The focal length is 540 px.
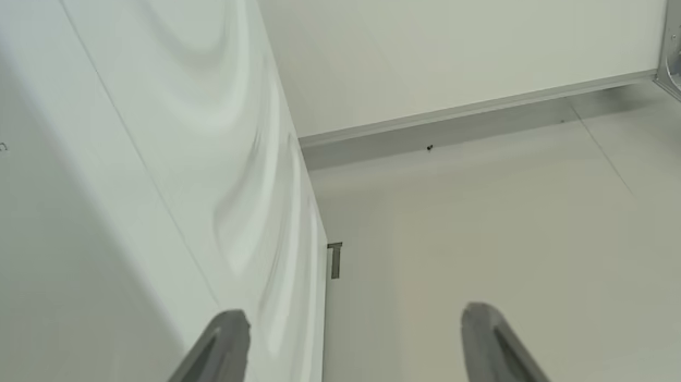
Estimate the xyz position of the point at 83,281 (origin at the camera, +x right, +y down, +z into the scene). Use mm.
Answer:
(-122, 43, 252)

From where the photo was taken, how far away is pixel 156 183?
282mm

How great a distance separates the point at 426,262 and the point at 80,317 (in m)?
0.482

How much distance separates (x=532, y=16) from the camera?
2.490 feet

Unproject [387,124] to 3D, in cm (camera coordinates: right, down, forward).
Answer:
(6.9, -9.9, 83.6)

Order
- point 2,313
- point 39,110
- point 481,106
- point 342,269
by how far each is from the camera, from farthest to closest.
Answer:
point 481,106 > point 342,269 > point 2,313 > point 39,110

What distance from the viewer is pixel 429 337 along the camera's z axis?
1.915 ft

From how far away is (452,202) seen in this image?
0.769 meters

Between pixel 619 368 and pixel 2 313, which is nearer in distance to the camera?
pixel 2 313

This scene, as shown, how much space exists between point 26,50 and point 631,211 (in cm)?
68.0

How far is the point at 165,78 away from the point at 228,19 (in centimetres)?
16.6

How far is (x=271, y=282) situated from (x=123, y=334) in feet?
0.620

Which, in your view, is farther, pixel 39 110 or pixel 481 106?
pixel 481 106

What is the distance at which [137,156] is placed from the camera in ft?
0.883

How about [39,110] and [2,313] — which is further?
[2,313]

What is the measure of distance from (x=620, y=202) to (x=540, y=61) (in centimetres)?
23.8

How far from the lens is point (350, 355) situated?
59.1 centimetres

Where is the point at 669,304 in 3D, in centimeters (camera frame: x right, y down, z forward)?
(35.0, 12.0, 55.2)

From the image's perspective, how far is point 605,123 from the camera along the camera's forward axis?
836 mm

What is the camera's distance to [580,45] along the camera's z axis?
2.566 feet

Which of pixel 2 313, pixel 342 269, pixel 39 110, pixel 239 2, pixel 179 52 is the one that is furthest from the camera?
pixel 342 269

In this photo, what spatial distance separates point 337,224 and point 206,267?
47.5 cm

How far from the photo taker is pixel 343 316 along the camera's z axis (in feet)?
2.104
